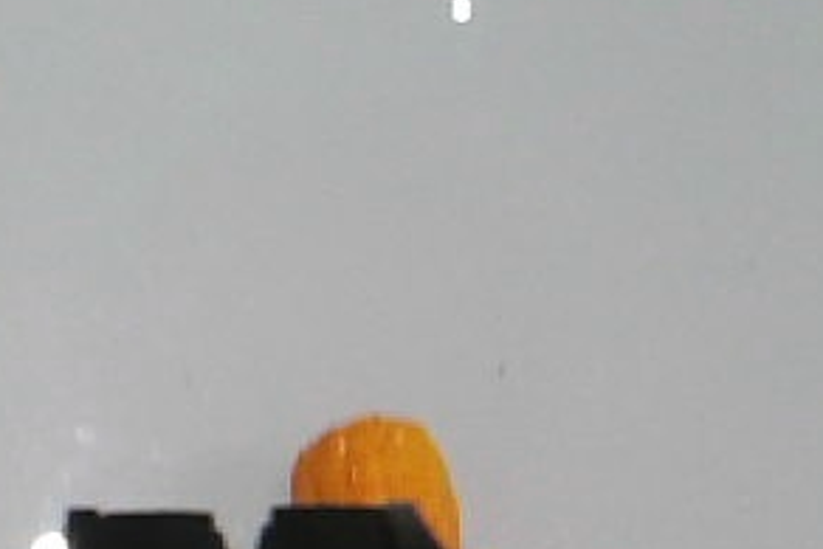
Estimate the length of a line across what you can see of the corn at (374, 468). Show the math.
Physical span ≈ 4.2 cm
Edges: (309, 446), (461, 498)
Span in pixels = sqrt((461 - 309)^2 + (498 - 446)^2) = 161 px
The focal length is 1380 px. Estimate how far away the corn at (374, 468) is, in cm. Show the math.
Depth = focal length * physical span / span in pixels = 1380 * 4.2 / 161 = 36.0 cm
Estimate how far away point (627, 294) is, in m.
0.45
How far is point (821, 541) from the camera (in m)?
0.39
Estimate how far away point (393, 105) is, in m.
0.53
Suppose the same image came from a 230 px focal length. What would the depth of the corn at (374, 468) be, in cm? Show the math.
Depth = focal length * physical span / span in pixels = 230 * 4.2 / 161 = 6.0 cm
